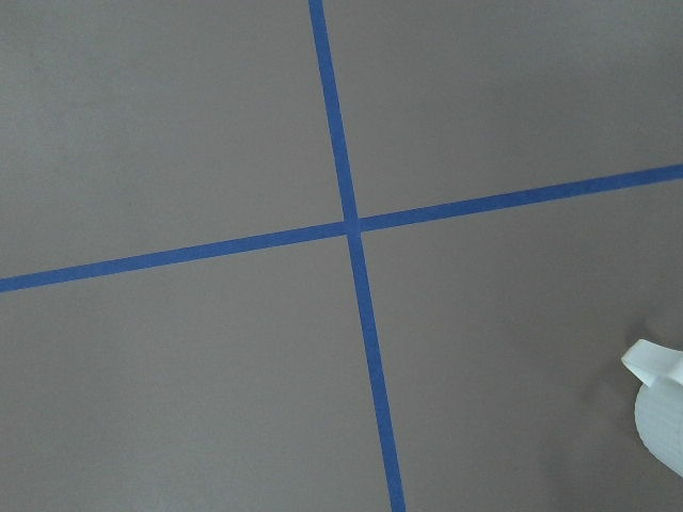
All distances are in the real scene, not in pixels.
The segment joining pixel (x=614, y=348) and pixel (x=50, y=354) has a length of 40.0cm.
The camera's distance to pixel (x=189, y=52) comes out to 36.3cm.
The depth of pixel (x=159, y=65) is 36.4cm.
